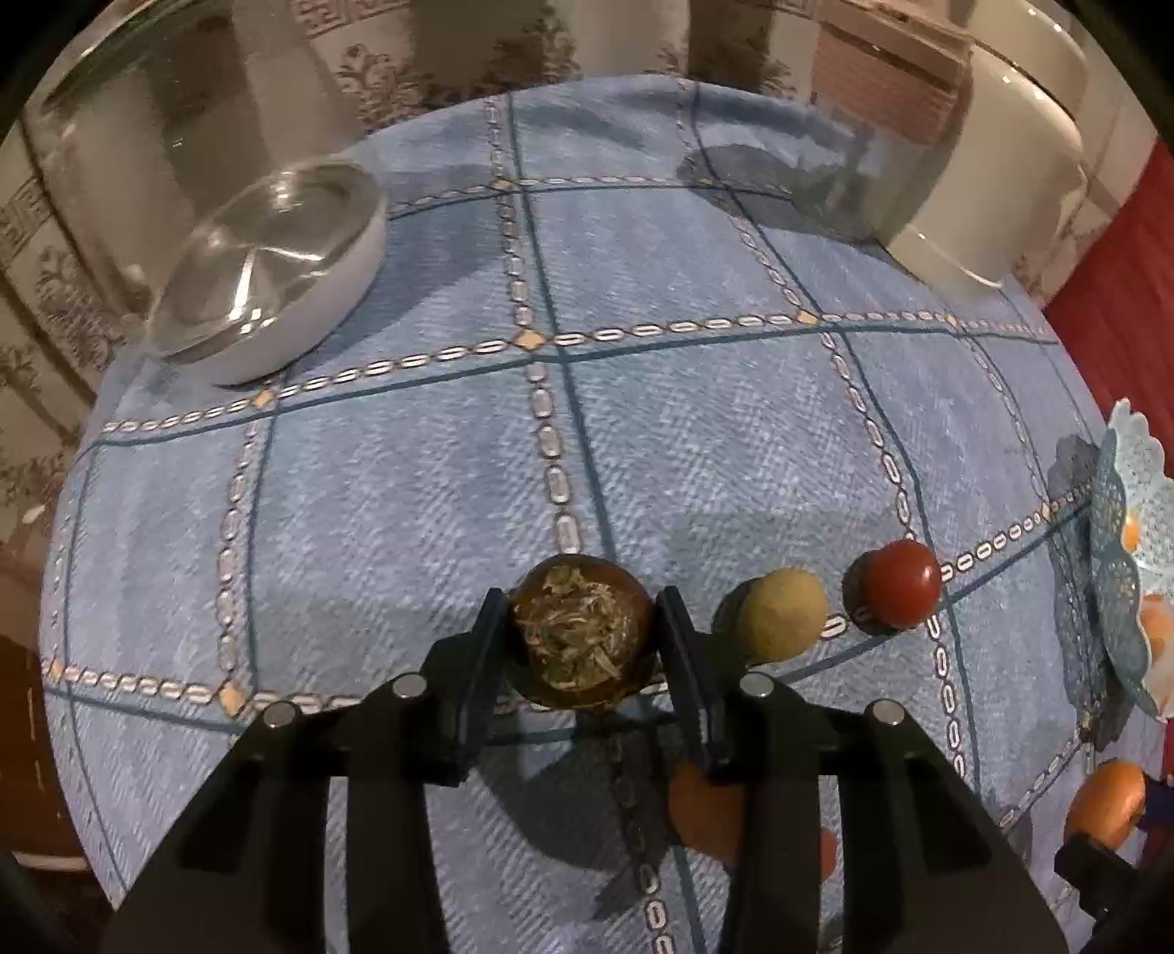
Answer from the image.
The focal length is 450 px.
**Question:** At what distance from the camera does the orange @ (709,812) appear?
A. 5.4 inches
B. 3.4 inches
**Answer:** B. 3.4 inches

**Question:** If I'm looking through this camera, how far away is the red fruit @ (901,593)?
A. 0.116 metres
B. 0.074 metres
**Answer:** A. 0.116 metres

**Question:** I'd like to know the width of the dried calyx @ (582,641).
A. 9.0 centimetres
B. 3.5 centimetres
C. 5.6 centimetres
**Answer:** B. 3.5 centimetres

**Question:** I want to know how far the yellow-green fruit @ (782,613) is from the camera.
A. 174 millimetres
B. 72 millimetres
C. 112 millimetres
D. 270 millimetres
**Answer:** C. 112 millimetres

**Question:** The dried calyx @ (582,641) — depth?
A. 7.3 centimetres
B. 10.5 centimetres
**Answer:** B. 10.5 centimetres

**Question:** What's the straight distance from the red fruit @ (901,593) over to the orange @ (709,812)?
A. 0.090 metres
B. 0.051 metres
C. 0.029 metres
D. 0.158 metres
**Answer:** A. 0.090 metres

